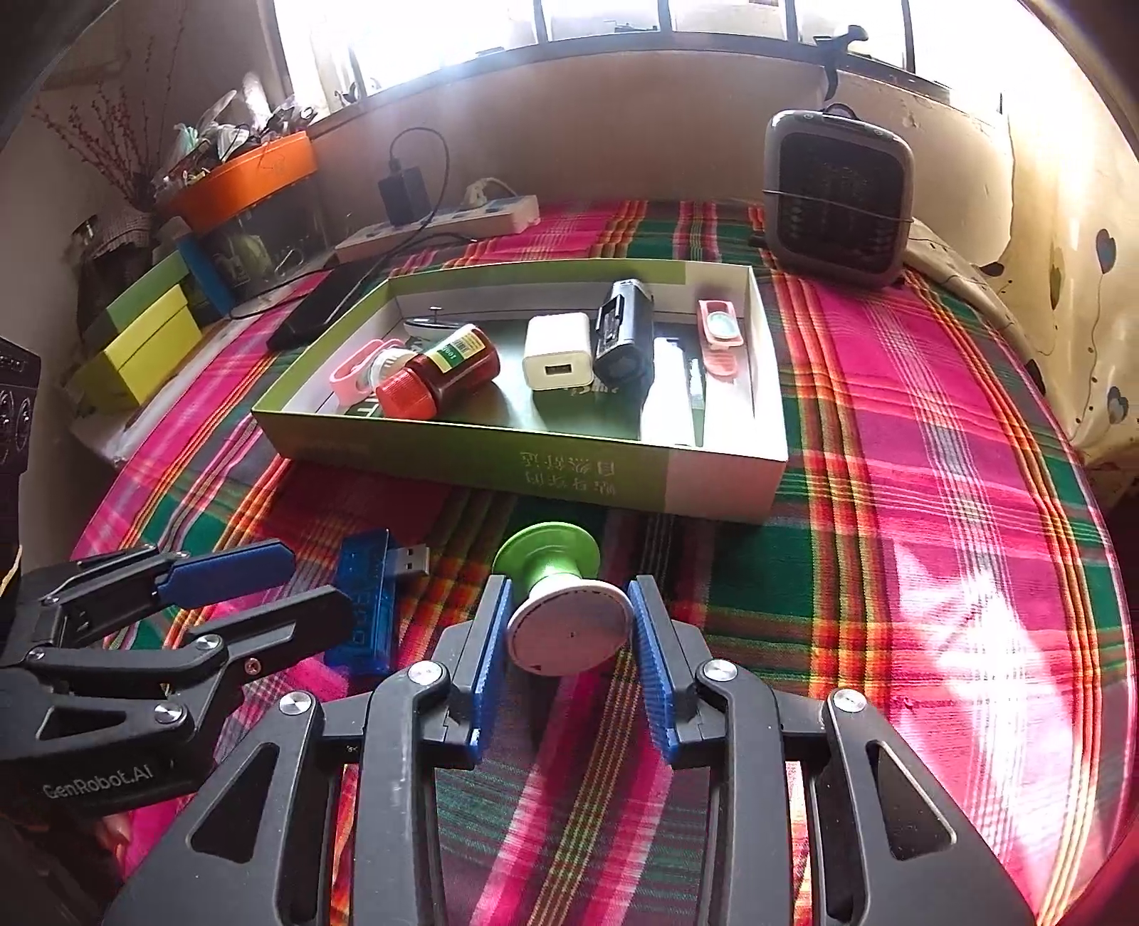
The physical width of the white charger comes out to 32 millimetres.
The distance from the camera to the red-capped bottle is 193 millimetres.
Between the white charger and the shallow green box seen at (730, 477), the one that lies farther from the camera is the white charger.
